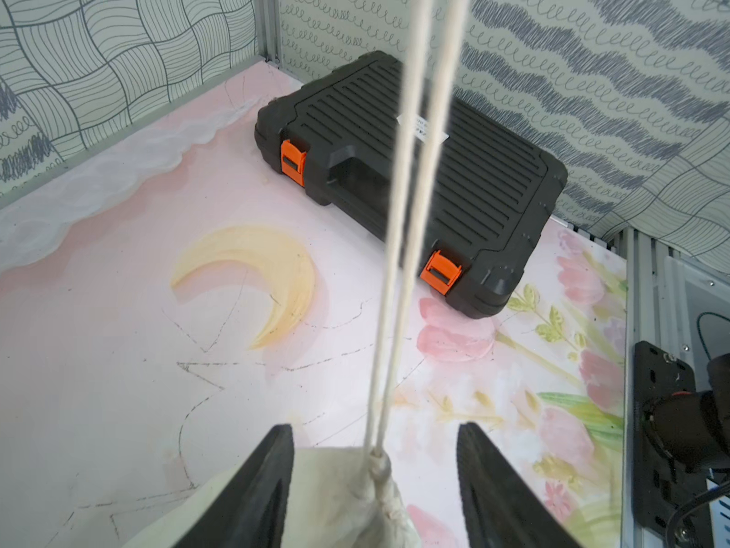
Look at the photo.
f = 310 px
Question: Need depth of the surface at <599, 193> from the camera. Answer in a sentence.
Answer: The depth of the surface at <599, 193> is 0.500m.

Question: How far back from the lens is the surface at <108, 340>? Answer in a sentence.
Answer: Looking through the camera, the surface at <108, 340> is about 0.301m away.

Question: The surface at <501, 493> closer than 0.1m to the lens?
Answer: Yes

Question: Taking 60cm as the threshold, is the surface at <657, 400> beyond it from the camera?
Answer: No

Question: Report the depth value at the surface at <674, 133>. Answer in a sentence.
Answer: The z-distance from the camera to the surface at <674, 133> is 0.399m.

